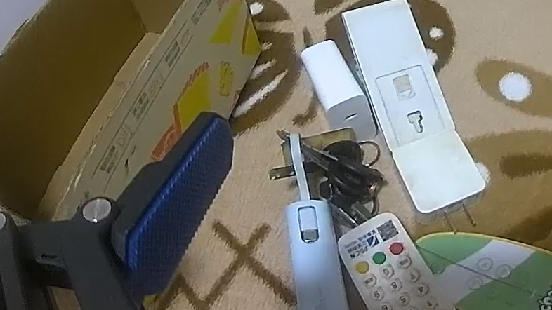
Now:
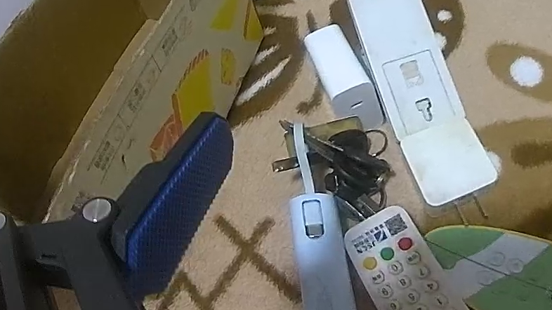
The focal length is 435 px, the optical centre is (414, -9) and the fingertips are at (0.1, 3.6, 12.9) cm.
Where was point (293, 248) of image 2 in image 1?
[288, 253]
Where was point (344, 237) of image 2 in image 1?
[338, 242]
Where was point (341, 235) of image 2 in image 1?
[335, 240]
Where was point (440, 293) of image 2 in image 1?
[430, 296]
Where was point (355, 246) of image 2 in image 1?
[348, 251]
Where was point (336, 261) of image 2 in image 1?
[330, 265]
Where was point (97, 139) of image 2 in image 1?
[102, 145]
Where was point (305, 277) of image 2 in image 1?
[300, 280]
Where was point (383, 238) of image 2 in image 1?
[375, 243]
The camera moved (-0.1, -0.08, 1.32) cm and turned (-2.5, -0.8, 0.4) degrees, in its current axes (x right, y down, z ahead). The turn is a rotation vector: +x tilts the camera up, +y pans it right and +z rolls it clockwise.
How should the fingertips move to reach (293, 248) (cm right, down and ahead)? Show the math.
Match in image 1: (288, 253)
Lens distortion: too large to triangulate
Estimated depth ≈ 21.3 cm
Right of the camera ≈ -7.1 cm
Down from the camera ≈ 14.9 cm
Offset = (right, down, depth) - fingertips = (-7.1, 14.9, 21.3) - (0.1, 3.6, 12.9) = (-7.2, 11.3, 8.4) cm
If I closed now, would that point be between the fingertips? no
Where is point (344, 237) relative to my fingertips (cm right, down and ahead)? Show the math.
Match in image 1: (338, 242)
Lens distortion: too large to triangulate
Estimated depth ≈ 21.2 cm
Right of the camera ≈ -3.9 cm
Down from the camera ≈ 13.7 cm
Offset = (right, down, depth) - fingertips = (-3.9, 13.7, 21.2) - (0.1, 3.6, 12.9) = (-4.0, 10.1, 8.3) cm
If I closed now, would that point be between the fingertips? no
